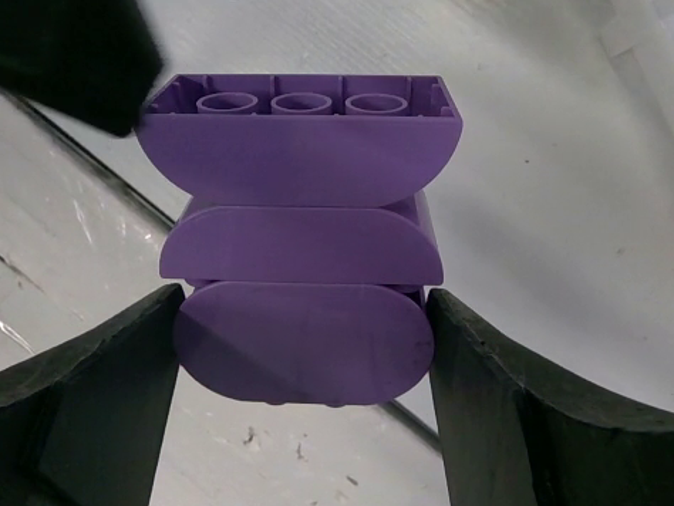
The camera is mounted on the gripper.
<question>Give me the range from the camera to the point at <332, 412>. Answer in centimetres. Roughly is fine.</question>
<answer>Close to 33 cm.</answer>
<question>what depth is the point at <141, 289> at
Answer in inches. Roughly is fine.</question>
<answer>Depth: 13 in.</answer>
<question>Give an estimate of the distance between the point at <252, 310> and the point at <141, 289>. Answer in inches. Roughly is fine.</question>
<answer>The distance is about 9 in.</answer>
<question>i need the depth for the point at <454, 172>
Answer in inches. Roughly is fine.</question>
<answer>Close to 11 in.</answer>
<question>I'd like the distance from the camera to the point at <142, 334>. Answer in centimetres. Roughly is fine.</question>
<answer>11 cm or so.</answer>
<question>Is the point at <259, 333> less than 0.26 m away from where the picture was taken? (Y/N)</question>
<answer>Y.</answer>
